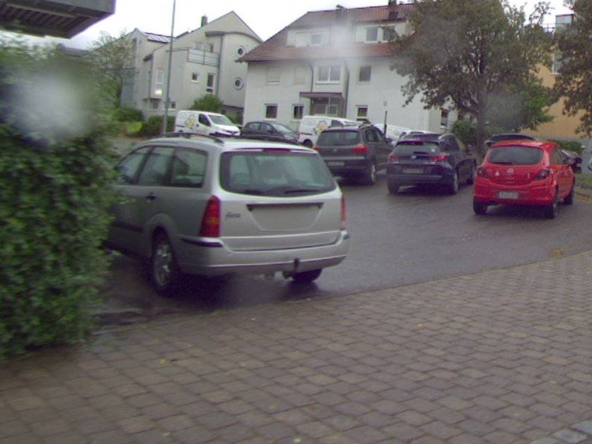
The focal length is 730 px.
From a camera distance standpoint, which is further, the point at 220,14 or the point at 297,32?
the point at 220,14

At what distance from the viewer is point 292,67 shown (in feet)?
184

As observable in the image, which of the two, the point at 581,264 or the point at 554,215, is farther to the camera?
the point at 554,215

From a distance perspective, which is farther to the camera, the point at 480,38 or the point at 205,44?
the point at 205,44

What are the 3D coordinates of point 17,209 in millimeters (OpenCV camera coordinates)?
(-1795, -92, 5244)

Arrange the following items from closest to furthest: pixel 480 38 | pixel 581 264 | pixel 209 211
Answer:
pixel 209 211 < pixel 581 264 < pixel 480 38

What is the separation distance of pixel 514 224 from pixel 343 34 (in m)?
44.5

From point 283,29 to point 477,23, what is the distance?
38.1m

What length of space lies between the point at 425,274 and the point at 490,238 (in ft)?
11.7

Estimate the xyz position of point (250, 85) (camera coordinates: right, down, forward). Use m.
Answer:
(-3.48, -10.46, 59.24)

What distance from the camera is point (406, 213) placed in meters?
14.5

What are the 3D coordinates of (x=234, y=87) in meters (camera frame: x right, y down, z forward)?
(-5.21, -11.43, 65.98)

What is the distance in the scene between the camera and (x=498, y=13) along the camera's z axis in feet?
87.0

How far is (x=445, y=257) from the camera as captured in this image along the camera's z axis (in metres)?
9.59

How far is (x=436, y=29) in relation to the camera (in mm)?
25231

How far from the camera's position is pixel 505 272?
8357 millimetres

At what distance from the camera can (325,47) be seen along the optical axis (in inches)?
2127

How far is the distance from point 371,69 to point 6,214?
47109 millimetres

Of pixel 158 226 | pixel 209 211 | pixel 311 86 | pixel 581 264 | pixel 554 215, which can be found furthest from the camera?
pixel 311 86

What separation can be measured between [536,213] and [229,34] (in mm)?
54191

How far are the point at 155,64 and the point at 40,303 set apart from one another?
56.9 m

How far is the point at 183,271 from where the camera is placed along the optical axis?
23.0 ft

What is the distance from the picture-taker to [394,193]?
18.0m
